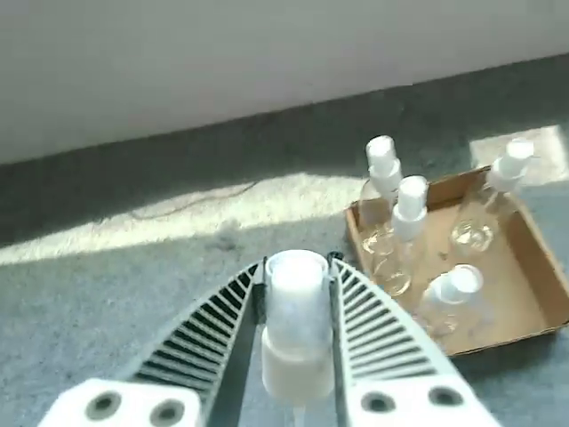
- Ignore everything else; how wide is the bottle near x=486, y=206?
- 0.036 m
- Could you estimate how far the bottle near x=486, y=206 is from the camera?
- 0.325 m
